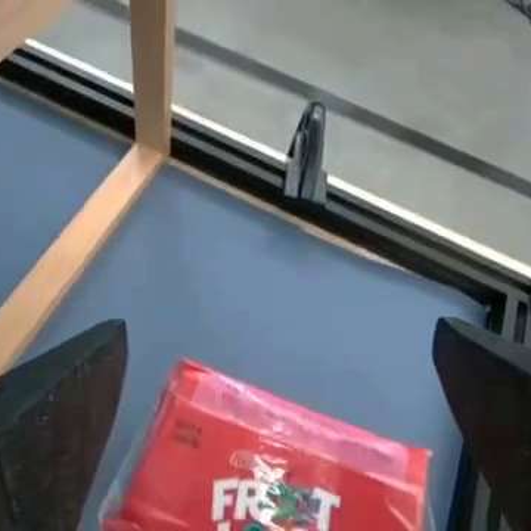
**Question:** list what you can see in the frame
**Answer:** red package, dark gripper fingers, light wooden strips, blue surface, black rail with a black clip-like part, grey floor

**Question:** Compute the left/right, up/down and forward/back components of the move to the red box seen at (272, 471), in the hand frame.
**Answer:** 0.4 centimetres to the left, 3.0 centimetres down, 0.8 centimetres back

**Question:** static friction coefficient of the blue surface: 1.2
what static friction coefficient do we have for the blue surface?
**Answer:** 1.2

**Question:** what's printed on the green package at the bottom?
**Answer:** The package is red, not green, and the visible print includes large white lettering that looks like "FRUIT".

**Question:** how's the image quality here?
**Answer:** It's a bit soft and low-res, with decent lighting and some glare on the package.

